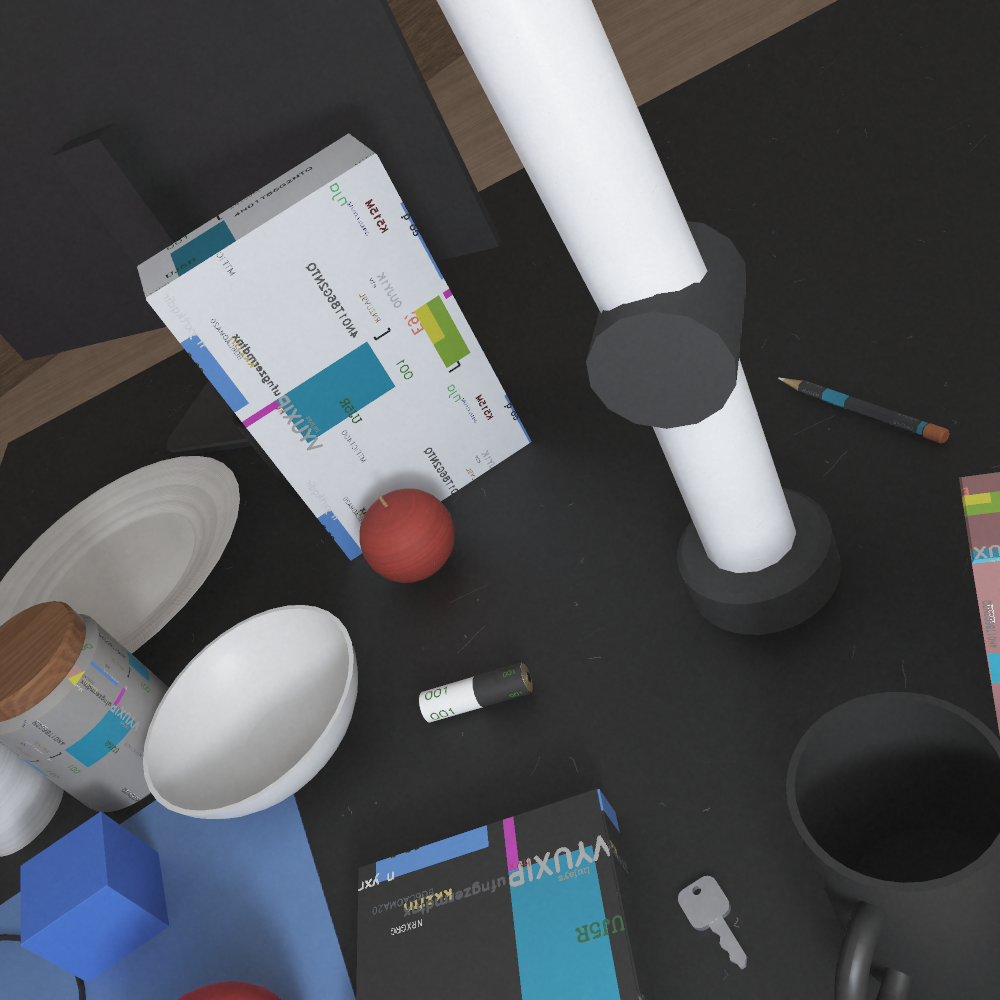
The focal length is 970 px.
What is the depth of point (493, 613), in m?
0.615
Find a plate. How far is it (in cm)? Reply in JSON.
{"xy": [131, 548], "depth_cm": 85.0}
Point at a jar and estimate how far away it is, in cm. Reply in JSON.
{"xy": [76, 705], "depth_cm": 57.4}
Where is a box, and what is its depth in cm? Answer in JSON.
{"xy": [336, 339], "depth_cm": 62.3}
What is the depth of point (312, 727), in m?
0.604
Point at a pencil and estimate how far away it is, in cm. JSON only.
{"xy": [871, 410], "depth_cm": 59.0}
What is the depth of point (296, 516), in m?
0.785
